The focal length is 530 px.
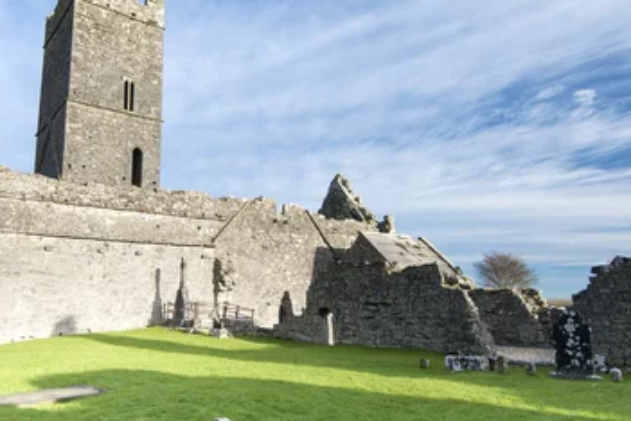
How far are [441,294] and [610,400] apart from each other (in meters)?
6.98

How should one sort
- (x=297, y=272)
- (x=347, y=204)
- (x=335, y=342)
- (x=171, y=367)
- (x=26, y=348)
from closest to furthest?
1. (x=171, y=367)
2. (x=26, y=348)
3. (x=335, y=342)
4. (x=297, y=272)
5. (x=347, y=204)

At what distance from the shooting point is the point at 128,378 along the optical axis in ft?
39.4

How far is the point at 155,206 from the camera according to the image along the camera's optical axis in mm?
24719

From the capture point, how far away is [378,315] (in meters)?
20.1

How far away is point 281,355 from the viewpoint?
1738 centimetres

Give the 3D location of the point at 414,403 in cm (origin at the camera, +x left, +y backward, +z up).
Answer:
(-182, -1045, -368)

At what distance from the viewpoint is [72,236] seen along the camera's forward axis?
2122cm

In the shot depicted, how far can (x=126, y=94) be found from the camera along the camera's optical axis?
104 feet

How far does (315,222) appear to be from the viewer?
32.0 m

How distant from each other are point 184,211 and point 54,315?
8.15 metres

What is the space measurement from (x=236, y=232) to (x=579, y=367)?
1767cm

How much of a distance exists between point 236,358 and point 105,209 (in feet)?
35.3

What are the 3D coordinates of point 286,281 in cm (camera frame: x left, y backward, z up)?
(172, -2964, -399)

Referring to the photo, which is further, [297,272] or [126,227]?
[297,272]

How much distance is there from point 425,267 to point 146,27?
983 inches

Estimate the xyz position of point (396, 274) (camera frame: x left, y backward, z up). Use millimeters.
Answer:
(-2794, -19621, -2294)

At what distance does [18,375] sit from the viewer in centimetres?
1219

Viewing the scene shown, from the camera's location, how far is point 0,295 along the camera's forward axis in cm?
1865

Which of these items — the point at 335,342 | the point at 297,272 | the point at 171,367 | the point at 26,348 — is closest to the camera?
the point at 171,367

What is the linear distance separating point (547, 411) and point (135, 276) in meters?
17.9

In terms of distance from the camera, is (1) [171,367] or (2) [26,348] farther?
(2) [26,348]
